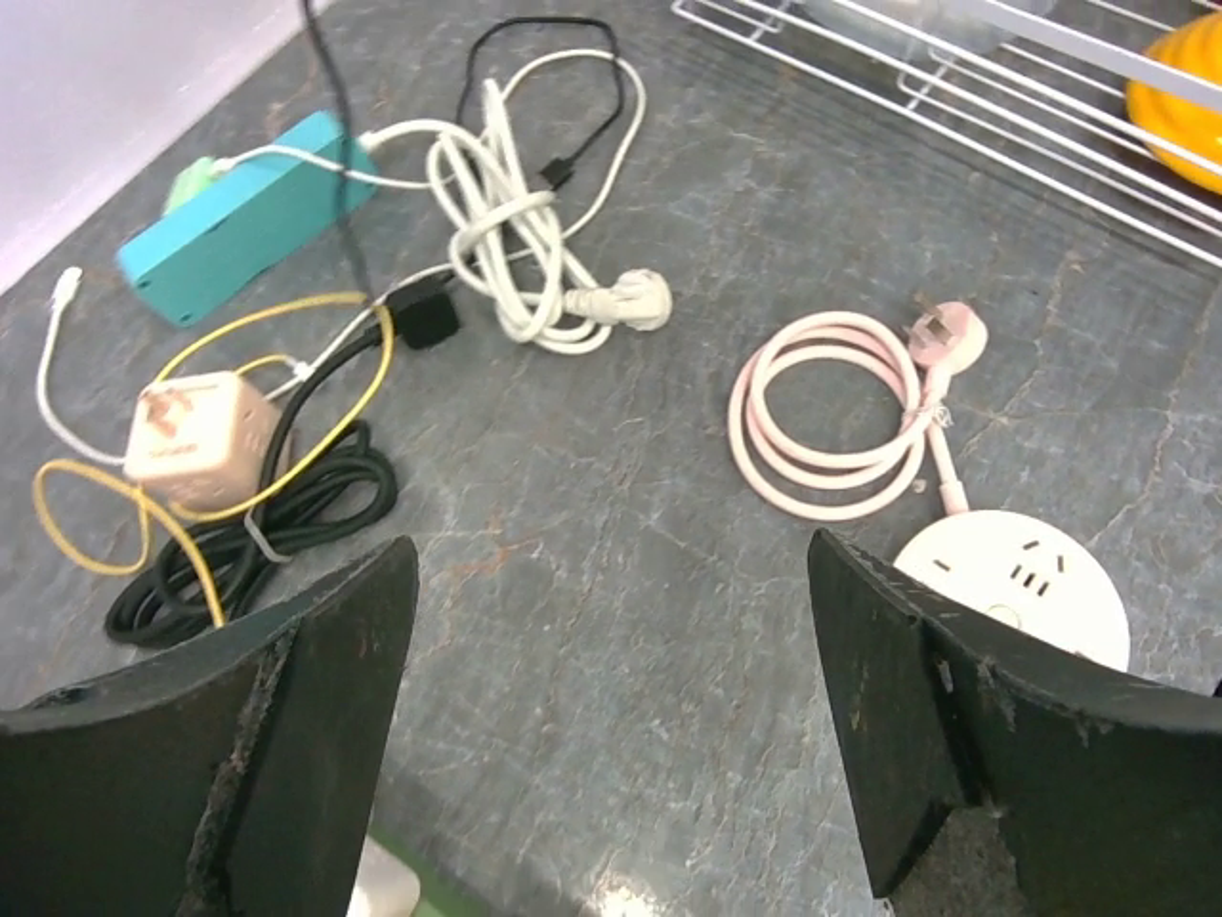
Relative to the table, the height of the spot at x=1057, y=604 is 2.9 centimeters.
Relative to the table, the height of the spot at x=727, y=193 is 0.0 centimeters.
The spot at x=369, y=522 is 1.6 centimeters above the table.
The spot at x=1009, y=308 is 0.0 centimeters above the table.
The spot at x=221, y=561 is 1.6 centimeters above the table.
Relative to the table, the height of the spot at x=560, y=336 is 1.6 centimeters.
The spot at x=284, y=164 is 5.0 centimeters above the table.
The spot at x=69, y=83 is 5.4 centimeters above the table.
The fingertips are 22.6 centimeters off the table.
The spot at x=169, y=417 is 6.1 centimeters above the table.
